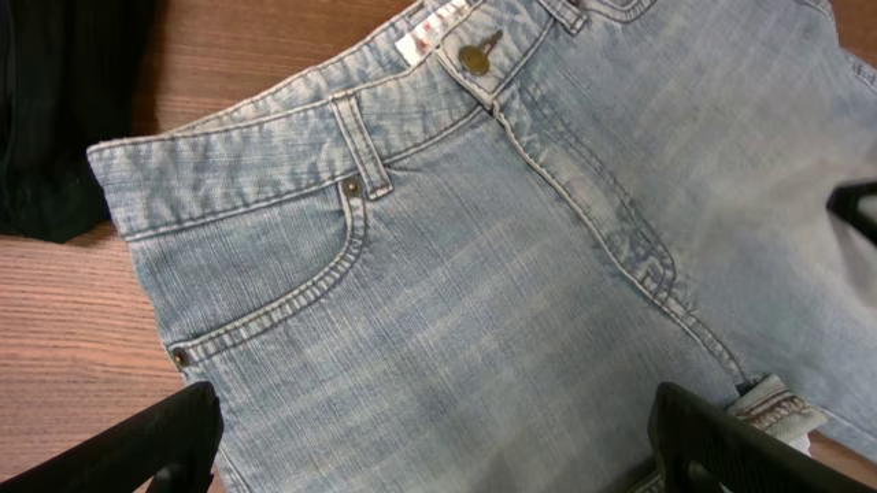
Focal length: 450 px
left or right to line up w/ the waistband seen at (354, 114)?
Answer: left
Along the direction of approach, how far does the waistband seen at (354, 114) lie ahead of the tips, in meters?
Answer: approximately 0.155 meters
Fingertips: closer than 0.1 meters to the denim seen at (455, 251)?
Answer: no
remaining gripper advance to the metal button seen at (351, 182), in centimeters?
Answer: approximately 14.2 centimeters
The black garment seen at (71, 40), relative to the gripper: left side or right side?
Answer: left
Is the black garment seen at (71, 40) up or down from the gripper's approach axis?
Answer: up
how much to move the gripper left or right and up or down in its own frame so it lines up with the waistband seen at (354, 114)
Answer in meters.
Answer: left by 0.041 meters, up by 0.035 meters
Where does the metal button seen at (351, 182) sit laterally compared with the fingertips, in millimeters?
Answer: left by 43 millimeters
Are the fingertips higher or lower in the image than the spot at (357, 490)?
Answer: higher
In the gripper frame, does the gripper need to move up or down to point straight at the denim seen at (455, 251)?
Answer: down
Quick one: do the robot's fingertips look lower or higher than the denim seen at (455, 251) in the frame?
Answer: lower
